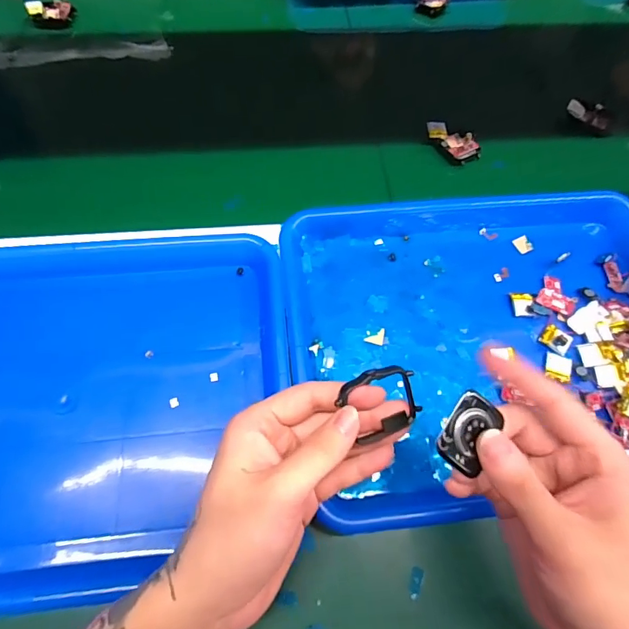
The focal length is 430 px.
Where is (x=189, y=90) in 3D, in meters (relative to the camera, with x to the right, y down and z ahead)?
(-0.340, -0.609, 1.121)

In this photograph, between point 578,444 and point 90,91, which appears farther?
point 90,91

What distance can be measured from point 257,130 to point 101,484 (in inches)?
42.63

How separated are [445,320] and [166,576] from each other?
0.27 m

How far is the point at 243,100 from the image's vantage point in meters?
1.18

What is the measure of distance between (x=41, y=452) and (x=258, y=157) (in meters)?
1.08

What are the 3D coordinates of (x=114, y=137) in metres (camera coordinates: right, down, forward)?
(-0.526, -0.468, 1.093)

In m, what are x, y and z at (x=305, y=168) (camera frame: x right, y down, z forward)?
(-0.031, -0.472, 1.356)

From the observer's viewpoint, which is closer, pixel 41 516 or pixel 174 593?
pixel 174 593

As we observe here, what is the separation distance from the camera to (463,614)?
0.31 metres

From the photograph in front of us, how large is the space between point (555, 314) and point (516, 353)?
0.05 metres

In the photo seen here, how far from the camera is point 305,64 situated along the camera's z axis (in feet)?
3.69

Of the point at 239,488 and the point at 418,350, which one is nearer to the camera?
the point at 239,488

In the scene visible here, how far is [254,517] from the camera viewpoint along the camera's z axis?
8.15 inches

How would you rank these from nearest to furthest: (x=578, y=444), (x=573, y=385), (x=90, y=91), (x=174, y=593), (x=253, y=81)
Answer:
(x=174, y=593) → (x=578, y=444) → (x=573, y=385) → (x=90, y=91) → (x=253, y=81)

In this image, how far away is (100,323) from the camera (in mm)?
470

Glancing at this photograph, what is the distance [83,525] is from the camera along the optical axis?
42.8cm

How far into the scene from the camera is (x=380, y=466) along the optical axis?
0.837ft

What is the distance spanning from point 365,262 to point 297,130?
3.354 feet

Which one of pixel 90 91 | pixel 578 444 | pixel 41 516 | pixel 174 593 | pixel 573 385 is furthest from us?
pixel 90 91

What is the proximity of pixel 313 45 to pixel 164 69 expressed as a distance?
0.39 m

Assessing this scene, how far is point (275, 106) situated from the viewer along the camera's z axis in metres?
1.21

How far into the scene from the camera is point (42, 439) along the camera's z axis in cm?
42.2
